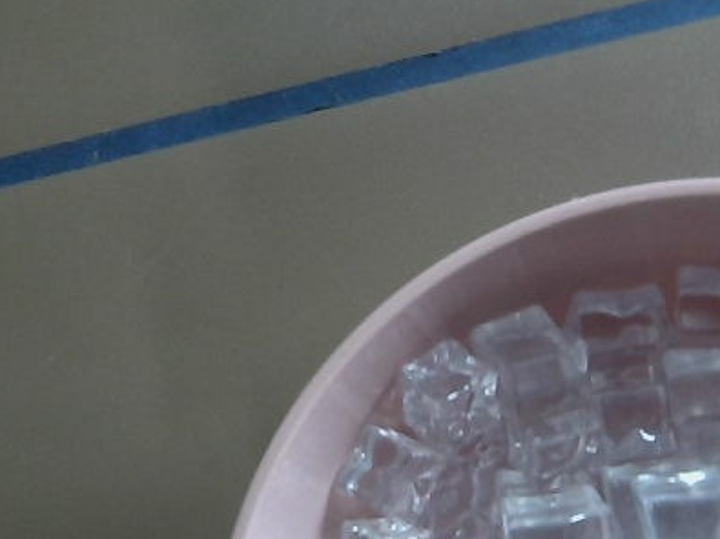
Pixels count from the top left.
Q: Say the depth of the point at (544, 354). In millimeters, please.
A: 206 millimeters
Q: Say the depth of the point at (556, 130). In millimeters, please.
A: 266 millimeters
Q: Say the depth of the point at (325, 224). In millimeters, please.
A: 277 millimeters
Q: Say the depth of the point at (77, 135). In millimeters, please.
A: 295 millimeters
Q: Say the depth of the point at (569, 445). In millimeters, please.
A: 204 millimeters
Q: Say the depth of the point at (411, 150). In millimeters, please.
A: 274 millimeters
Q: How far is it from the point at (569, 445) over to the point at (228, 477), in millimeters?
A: 121 millimeters
